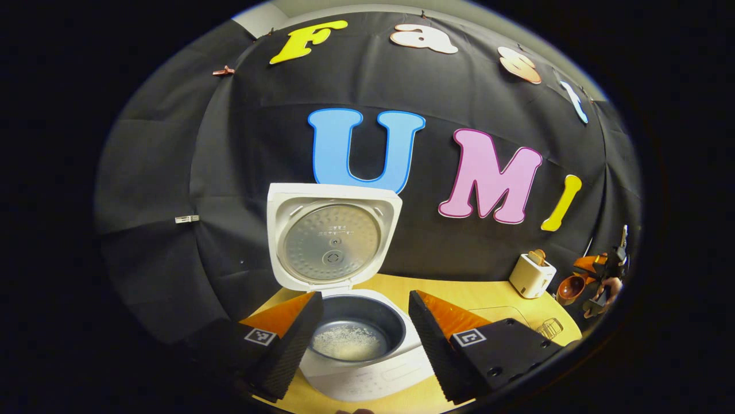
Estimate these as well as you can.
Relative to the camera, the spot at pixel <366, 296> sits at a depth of 415mm.
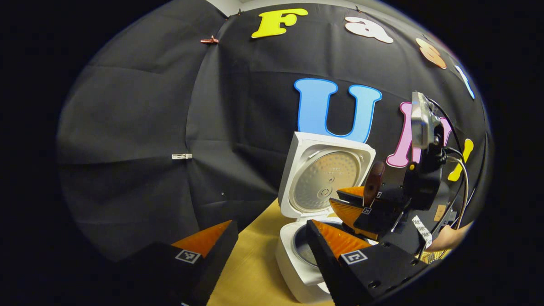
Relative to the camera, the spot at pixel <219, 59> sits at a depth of 615mm.
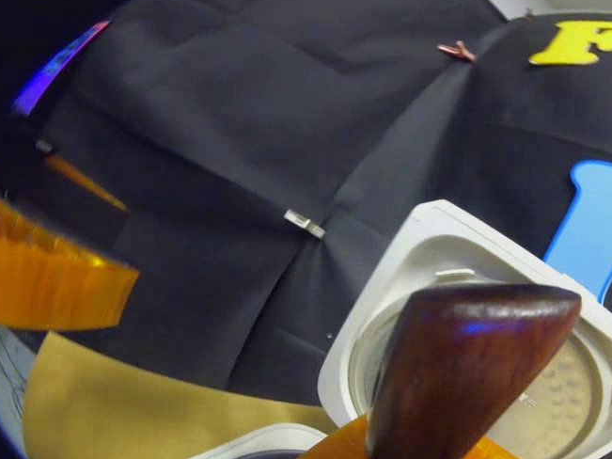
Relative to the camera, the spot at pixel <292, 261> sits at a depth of 418mm.
